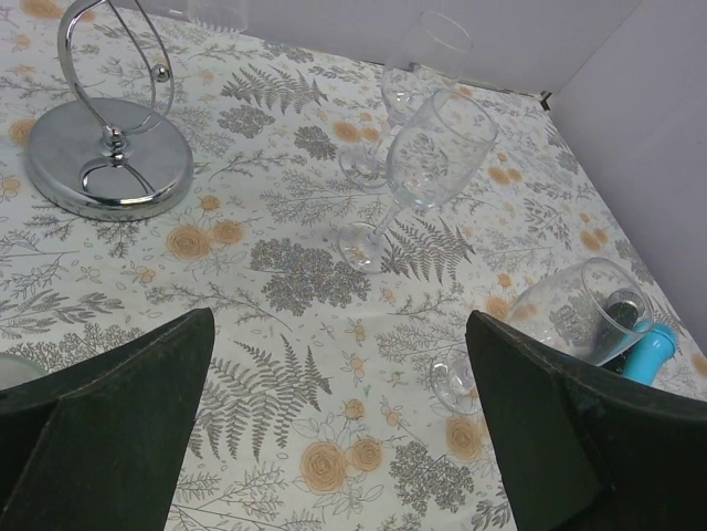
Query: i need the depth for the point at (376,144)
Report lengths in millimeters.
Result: 608 millimeters
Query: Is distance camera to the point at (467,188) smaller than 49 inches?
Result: yes
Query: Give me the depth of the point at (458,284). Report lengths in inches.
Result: 20.7 inches
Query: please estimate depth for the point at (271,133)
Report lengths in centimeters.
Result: 53.9 centimeters
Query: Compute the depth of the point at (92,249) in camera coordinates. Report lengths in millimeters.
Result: 376 millimeters
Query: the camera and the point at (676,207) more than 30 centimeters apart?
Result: yes
